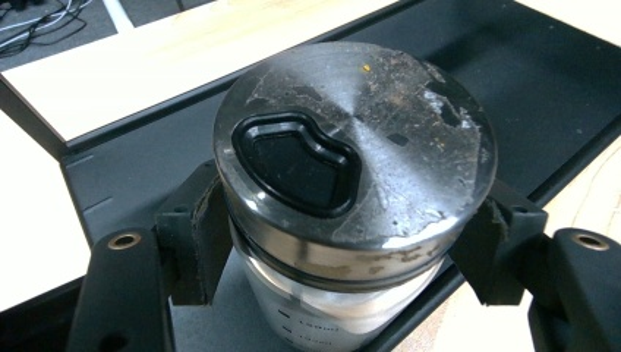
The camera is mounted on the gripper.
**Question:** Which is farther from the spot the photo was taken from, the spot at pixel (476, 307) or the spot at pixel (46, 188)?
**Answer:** the spot at pixel (46, 188)

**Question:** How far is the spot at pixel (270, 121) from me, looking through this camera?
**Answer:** 7.0 centimetres

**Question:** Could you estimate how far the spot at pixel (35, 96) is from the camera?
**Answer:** 24.0 centimetres

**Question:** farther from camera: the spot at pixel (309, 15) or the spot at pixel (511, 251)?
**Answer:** the spot at pixel (309, 15)

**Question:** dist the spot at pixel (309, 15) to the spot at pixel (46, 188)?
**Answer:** 25.3 centimetres

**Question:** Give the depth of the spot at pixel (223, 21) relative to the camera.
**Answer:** 29.7 centimetres

